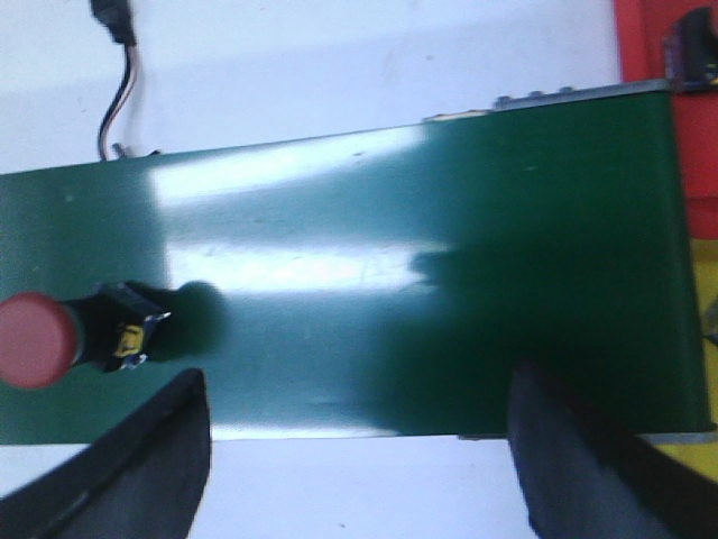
So how far away from us is the spot at (678, 155) in this picture? Answer in a sentence. The distance between the lens and the spot at (678, 155) is 0.246 m.
From this vantage point, how far off is the spot at (649, 392)? Answer in a sentence. In this image, the depth of the spot at (649, 392) is roughly 0.244 m.
i need the depth for the spot at (681, 258)
Answer in a sentence. The z-distance from the camera to the spot at (681, 258) is 0.243 m.
Which sits in front relative to the camera, the spot at (461, 381) or the spot at (524, 435)? Answer in a sentence. Comparing the spot at (461, 381) and the spot at (524, 435), the smaller distance from the camera belongs to the spot at (524, 435).
I need to know which is nearer the camera, the spot at (300, 478) or the spot at (422, 250). Answer in a sentence. Of the spot at (300, 478) and the spot at (422, 250), the camera is closer to the spot at (422, 250).
Now find how far the spot at (681, 258) is from the spot at (300, 478). Answer in a sentence. The segment joining the spot at (300, 478) and the spot at (681, 258) has a length of 0.244 m.
